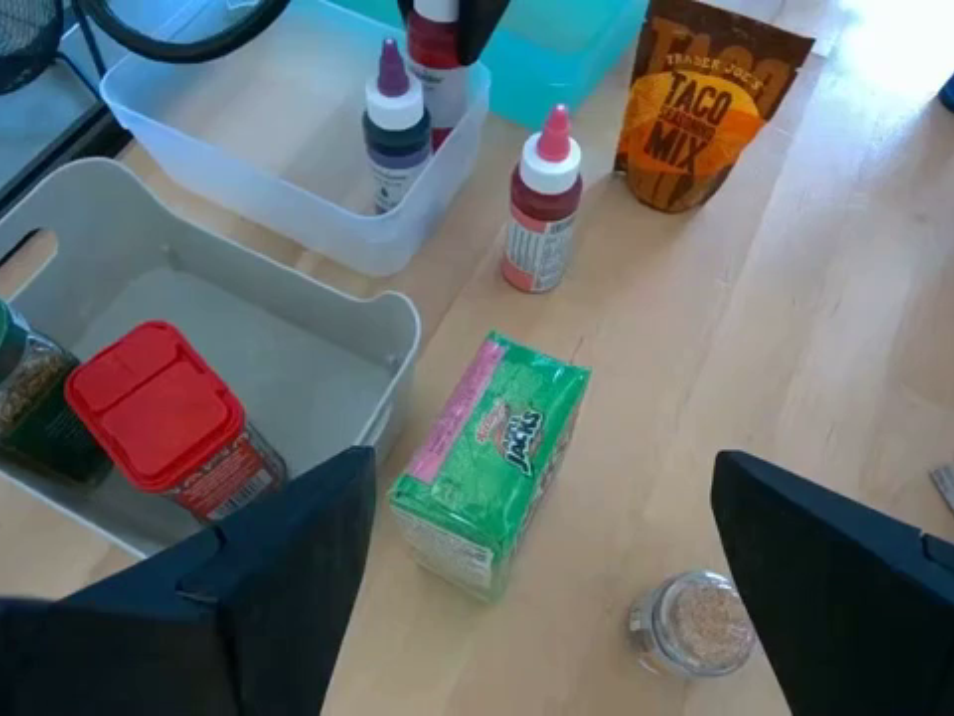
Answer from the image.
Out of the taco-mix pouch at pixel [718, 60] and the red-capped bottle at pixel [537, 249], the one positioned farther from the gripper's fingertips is the taco-mix pouch.
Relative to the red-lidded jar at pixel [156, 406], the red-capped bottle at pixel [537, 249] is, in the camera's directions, 153 millimeters to the right, 76 millimeters up and 91 millimeters forward.
